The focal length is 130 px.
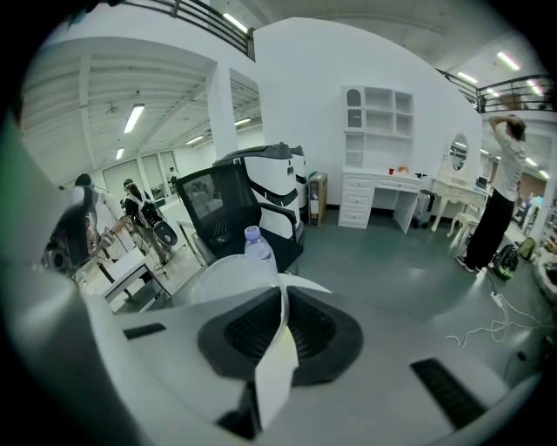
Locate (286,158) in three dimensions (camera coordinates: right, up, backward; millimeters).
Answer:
(21, 528, -1029)

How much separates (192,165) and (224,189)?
5.868m

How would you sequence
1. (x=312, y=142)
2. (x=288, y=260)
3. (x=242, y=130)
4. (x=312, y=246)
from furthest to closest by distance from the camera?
(x=242, y=130), (x=312, y=142), (x=312, y=246), (x=288, y=260)

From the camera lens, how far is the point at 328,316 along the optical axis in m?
0.064

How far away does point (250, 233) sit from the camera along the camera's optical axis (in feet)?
0.832

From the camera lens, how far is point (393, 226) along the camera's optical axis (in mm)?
1611

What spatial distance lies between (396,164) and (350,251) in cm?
144.9

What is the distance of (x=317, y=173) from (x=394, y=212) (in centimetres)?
147.3

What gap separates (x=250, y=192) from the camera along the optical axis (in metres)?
0.924

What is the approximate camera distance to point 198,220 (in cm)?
69.1

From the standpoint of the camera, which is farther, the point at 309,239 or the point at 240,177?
the point at 309,239

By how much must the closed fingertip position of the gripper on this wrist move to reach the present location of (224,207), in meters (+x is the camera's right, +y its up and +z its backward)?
(-0.386, 0.143, -0.715)

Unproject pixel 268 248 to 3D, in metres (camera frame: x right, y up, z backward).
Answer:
(-0.035, -0.060, -0.284)

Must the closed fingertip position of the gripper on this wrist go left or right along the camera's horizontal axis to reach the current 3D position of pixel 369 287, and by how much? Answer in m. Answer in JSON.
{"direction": "right", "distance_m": 0.733}

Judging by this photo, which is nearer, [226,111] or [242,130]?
[226,111]

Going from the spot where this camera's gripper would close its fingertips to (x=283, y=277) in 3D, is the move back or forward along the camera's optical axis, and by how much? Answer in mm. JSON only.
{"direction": "forward", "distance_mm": 266}

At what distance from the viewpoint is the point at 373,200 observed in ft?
6.286

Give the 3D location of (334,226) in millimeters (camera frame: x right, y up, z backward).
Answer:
(698, -77, -1747)

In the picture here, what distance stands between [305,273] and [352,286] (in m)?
0.436

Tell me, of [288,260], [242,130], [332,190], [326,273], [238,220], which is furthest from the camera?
[242,130]

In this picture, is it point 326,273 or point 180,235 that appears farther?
point 180,235

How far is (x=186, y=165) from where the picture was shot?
4.747m

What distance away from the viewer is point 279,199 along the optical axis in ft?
3.410

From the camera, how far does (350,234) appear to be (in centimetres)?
156.7

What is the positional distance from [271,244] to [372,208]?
6.465 feet

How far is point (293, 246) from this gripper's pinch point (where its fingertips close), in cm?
75.6

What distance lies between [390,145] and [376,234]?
1.247 m
